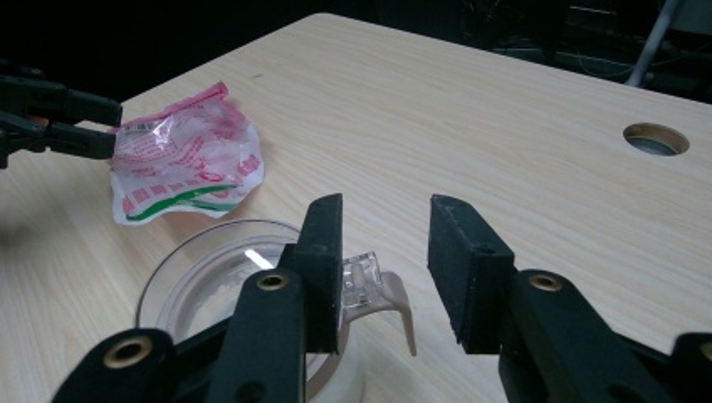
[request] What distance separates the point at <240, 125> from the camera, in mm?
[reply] 378 mm
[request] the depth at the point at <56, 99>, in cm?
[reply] 30.4 cm
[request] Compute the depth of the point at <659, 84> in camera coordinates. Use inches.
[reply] 54.1 in
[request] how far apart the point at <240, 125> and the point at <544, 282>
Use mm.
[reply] 357 mm
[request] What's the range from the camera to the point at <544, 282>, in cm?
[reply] 7.0 cm
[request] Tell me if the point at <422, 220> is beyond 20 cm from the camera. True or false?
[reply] true
